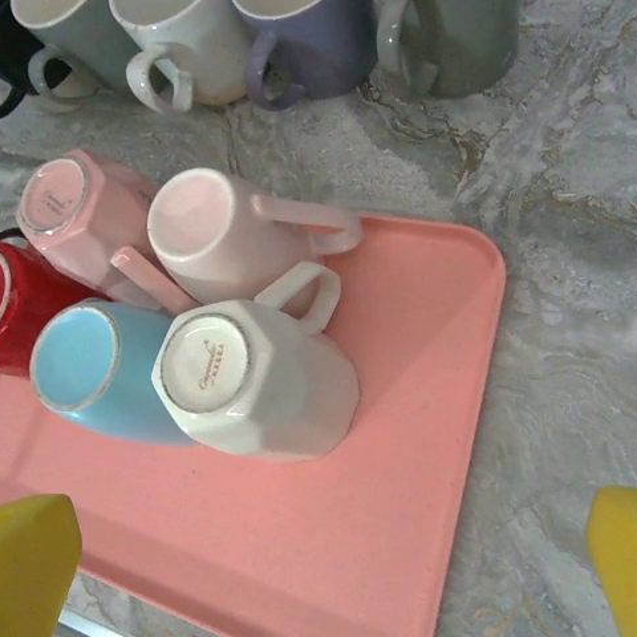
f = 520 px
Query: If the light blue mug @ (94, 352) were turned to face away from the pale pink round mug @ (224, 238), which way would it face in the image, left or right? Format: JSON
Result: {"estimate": "left"}
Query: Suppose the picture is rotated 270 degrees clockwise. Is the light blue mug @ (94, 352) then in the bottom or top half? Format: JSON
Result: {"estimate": "bottom"}
